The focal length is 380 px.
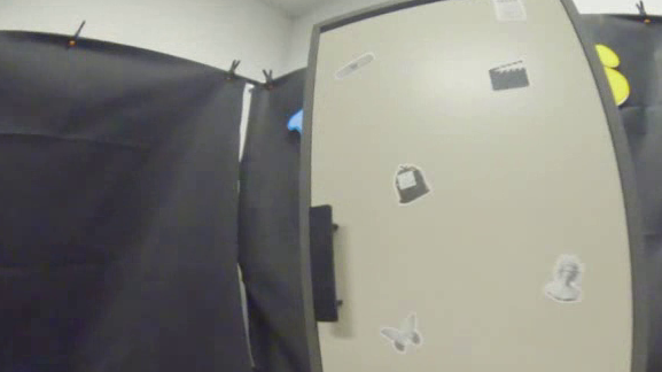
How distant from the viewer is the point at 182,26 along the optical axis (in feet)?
5.056

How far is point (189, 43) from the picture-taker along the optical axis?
5.088ft

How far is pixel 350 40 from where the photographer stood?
475mm

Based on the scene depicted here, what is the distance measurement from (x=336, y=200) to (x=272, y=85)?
0.961 metres

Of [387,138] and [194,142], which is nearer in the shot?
[387,138]

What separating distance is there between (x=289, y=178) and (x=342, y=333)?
760 mm

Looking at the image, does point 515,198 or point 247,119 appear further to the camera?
point 247,119

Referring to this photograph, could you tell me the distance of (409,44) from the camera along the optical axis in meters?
0.419

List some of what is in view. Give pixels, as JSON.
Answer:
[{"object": "door handle", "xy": [322, 262]}]

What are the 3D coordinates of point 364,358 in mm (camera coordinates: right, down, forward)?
(29, 205, 350)

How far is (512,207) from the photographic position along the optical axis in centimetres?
31.4

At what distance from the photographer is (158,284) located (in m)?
0.954

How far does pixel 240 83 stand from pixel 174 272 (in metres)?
0.731

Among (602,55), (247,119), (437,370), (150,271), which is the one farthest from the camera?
(247,119)

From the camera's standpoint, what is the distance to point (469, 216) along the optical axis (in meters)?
0.334

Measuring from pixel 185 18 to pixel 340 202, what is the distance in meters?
1.699

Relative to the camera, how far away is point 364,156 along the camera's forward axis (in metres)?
0.409

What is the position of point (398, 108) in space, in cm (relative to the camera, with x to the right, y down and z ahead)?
(7.1, -10.0, 40.2)
